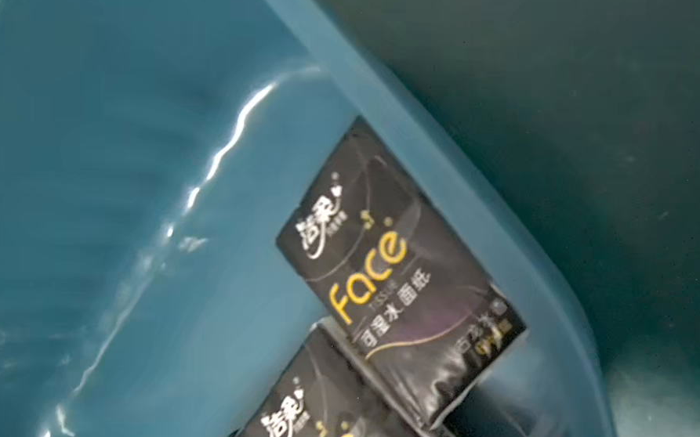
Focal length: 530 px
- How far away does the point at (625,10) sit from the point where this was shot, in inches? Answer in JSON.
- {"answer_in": 5.0}
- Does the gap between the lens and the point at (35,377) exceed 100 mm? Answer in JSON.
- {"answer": true}
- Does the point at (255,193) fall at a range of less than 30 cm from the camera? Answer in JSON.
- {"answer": true}
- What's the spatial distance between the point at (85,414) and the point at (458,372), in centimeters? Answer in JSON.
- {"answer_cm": 16.4}
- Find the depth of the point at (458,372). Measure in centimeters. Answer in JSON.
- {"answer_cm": 12.2}
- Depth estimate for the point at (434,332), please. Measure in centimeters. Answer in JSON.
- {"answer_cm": 12.5}
